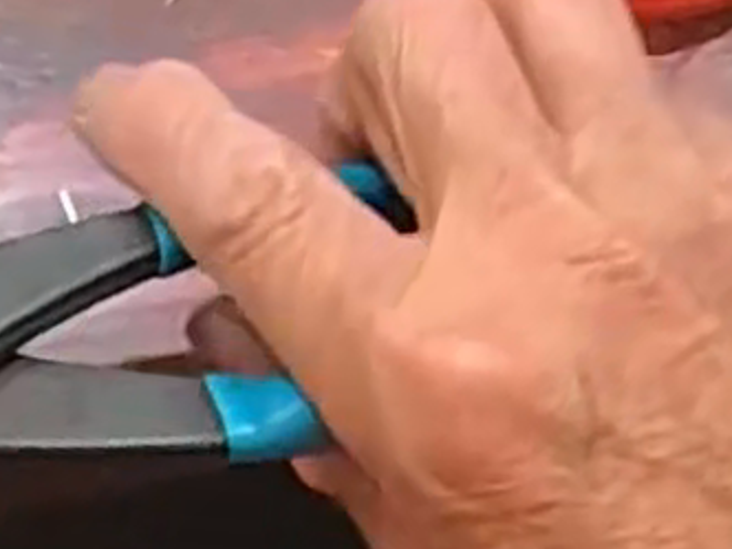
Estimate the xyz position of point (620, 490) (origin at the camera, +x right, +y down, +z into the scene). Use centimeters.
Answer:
(3.0, 2.5, 19.2)

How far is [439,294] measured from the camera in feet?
0.643

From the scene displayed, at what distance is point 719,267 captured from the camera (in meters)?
0.206

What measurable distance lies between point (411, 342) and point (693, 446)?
0.118ft

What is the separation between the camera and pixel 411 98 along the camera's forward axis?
21.5cm

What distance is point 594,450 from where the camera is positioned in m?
0.191

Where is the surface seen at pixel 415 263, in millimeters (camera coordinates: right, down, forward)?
(6, -1, 201)

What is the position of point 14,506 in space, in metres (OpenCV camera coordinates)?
(-0.215, 0.141, 0.997)

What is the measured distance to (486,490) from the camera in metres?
0.190

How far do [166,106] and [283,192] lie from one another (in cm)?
2.5

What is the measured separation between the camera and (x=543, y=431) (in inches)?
7.45

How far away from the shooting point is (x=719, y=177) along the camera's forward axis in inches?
8.39

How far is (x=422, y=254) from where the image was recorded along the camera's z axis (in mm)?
202

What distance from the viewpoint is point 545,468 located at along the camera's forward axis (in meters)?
0.189
